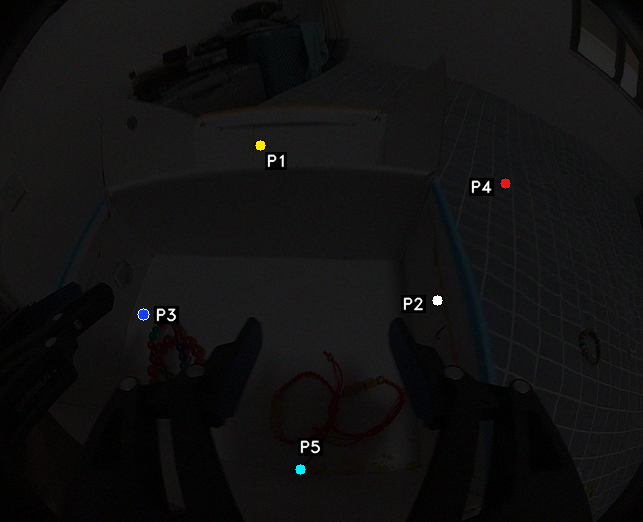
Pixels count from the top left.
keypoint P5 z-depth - 0.152 meters
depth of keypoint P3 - 0.231 meters
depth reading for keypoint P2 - 0.167 meters
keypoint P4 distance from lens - 0.396 meters
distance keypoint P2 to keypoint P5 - 0.180 meters
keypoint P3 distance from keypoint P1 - 0.316 meters
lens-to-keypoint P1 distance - 0.377 meters
